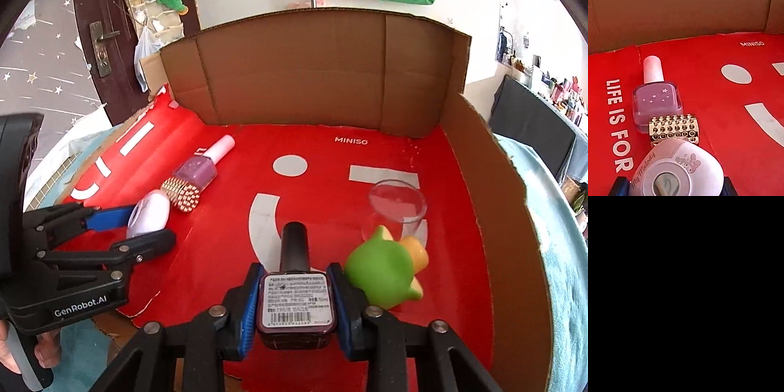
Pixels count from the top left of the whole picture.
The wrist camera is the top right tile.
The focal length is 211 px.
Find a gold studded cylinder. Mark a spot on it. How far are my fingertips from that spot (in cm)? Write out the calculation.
Where the fingertips would meet: at (671, 183), depth ≈ 13.1 cm
Gold studded cylinder: at (675, 130), depth ≈ 12.9 cm
Forward = object depth − fingertip depth = 12.9 − 13.1 = -0.2 cm
Right of the fingertips ≈ 0.3 cm
Down from the fingertips ≈ -3.3 cm
Straight-line distance = √(forward² + right² + down²) = √((-0.2)² + 0.3² + (-3.3)²) = 3.3 cm
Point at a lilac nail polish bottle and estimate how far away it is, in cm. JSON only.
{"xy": [657, 98], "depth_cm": 14.8}
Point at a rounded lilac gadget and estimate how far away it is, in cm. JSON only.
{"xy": [677, 183], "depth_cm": 10.0}
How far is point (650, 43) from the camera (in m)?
0.231
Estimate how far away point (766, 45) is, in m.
0.238
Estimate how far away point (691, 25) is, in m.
0.226
